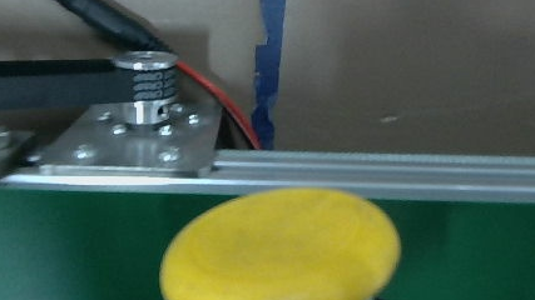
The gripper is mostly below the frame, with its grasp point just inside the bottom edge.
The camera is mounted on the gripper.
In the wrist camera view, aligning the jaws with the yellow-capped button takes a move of 1.1 centimeters to the left and 2.7 centimeters up.
